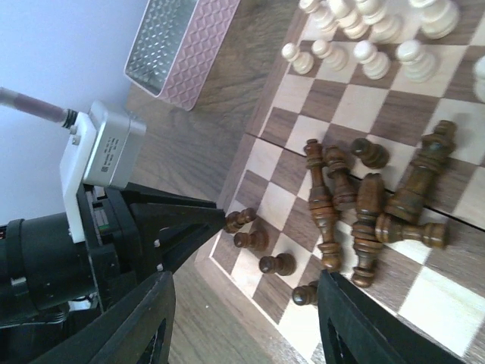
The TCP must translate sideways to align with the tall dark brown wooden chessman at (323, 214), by 0.05m right.
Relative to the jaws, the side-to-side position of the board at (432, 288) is 0.10m right.
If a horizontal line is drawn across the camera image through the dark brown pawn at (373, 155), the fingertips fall below it.
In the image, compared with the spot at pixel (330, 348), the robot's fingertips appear higher.
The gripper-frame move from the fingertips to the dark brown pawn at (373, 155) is 0.07m right, 0.01m up and 0.09m forward.
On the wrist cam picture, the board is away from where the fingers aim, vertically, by 0.04m down.
